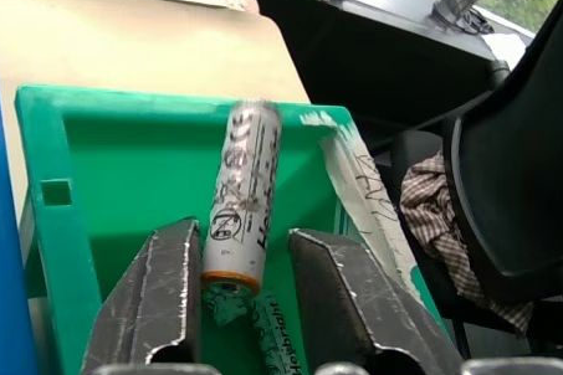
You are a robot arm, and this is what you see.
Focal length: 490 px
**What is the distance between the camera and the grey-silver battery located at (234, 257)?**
97 mm

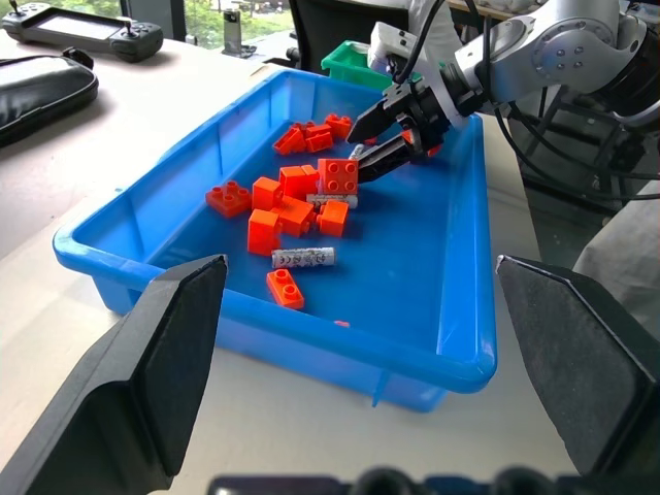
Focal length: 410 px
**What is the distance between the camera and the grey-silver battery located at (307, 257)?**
287 mm

